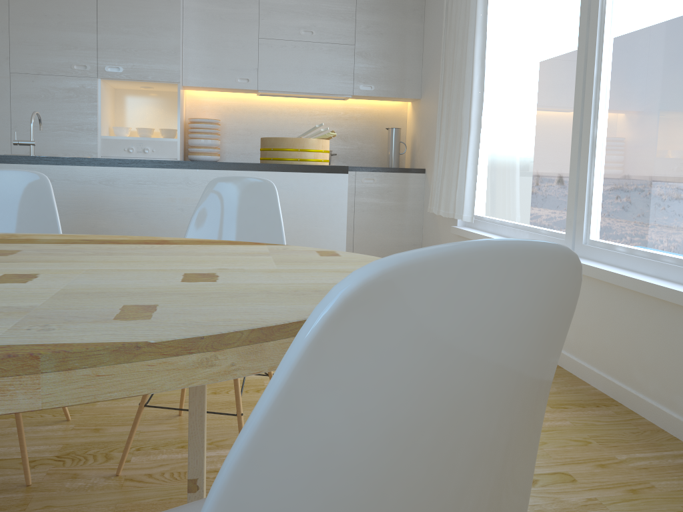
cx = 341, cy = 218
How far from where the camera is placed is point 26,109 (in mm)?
4350

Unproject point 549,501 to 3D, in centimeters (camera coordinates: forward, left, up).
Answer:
(171, -60, -82)

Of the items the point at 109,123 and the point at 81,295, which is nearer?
the point at 81,295

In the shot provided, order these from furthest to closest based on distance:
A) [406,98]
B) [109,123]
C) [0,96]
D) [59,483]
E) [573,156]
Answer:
1. [406,98]
2. [109,123]
3. [0,96]
4. [573,156]
5. [59,483]

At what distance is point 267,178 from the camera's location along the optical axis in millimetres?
2941

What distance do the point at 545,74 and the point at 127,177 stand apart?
7.49 feet

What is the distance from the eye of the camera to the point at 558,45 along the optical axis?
3.15 metres

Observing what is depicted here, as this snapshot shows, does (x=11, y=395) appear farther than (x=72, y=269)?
No

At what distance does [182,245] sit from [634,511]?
4.81ft

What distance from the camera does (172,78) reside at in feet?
14.8

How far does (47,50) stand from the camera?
4.34 m

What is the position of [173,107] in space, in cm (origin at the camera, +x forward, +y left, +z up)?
(509, 145, 96)

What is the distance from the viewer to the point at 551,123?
3213 millimetres

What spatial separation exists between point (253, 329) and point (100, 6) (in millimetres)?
4307

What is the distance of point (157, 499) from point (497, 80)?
3.18 meters

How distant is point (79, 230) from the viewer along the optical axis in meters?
2.80

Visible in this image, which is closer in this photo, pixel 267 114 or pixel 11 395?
pixel 11 395

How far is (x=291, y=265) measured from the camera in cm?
131

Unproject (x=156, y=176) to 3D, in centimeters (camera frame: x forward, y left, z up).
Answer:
(284, 89, 20)

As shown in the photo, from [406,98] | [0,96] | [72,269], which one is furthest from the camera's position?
[406,98]

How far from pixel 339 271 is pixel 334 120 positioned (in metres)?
4.25

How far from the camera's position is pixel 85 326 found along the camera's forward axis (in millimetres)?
779

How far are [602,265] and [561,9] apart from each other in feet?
4.61
